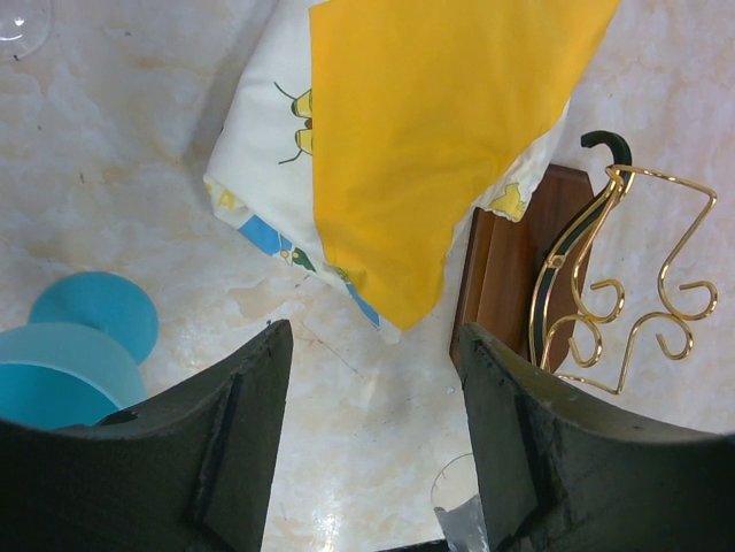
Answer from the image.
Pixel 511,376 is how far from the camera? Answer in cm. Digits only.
9.7
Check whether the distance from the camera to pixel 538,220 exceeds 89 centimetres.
no
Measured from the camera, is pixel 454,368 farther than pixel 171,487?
yes
